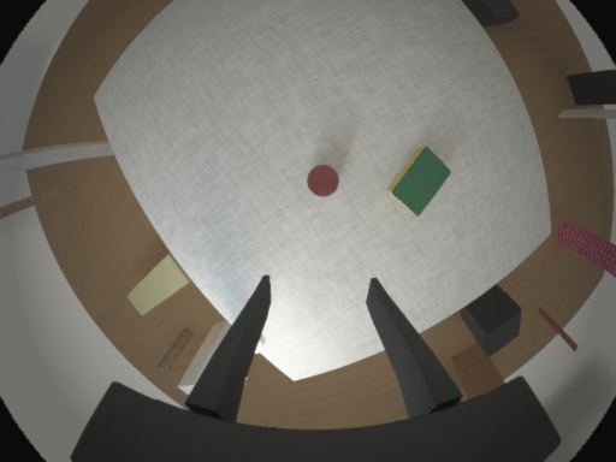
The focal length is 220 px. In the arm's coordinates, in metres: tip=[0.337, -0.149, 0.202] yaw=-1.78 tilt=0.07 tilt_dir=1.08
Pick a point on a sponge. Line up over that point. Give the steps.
Sponge: at (419, 181)
Where the gripper would land: (323, 201)
Error right in the picture ≈ 0.175 m
Error up in the picture ≈ 0.059 m
Picture right, in the arm's axes = (cos(yaw), sin(yaw)) = (cos(-1.78), sin(-1.78)) = (-0.208, -0.978)
Picture up, in the arm's axes = (-sin(yaw), cos(yaw)) = (0.978, -0.208)
Move = error right × picture right + error up × picture up = 0.175 × (-0.208, -0.978) + 0.059 × (0.978, -0.208) = (0.021, -0.183) m
New position = tip + move = (0.337, -0.149) + (0.021, -0.183) = (0.358, -0.332) m
Distance to move = √(0.021² + (-0.183)²) = 0.184 m
Already lined up (within 0.02 m)? 0.184 ≥ 0.02, so no
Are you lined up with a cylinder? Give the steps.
Cylinder: at (323, 181)
Where the gripper would land: (323, 201)
Error right in the picture ≈ -0.002 m
Error up in the picture ≈ 0.044 m
Picture right, in the arm's axes = (cos(yaw), sin(yaw)) = (cos(-1.78), sin(-1.78)) = (-0.208, -0.978)
Picture up, in the arm's axes = (-sin(yaw), cos(yaw)) = (0.978, -0.208)
Move = error right × picture right + error up × picture up = -0.002 × (-0.208, -0.978) + 0.044 × (0.978, -0.208) = (0.043, -0.007) m
New position = tip + move = (0.337, -0.149) + (0.043, -0.007) = (0.380, -0.156) m
Distance to move = √(0.043² + (-0.007)²) = 0.044 m
Lined up (within 0.02 m)? 0.044 ≥ 0.02, so no
